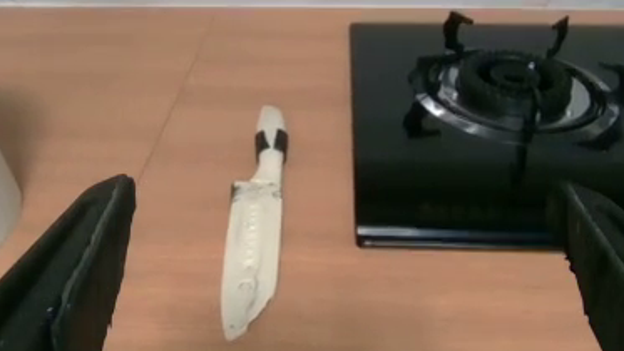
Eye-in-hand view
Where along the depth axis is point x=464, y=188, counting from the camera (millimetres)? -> 454
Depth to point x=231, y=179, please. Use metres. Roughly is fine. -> 0.47
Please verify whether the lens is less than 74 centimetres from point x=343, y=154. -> yes
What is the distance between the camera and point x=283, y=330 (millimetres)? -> 349
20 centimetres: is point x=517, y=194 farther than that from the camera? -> yes
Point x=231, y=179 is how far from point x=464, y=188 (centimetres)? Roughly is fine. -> 19
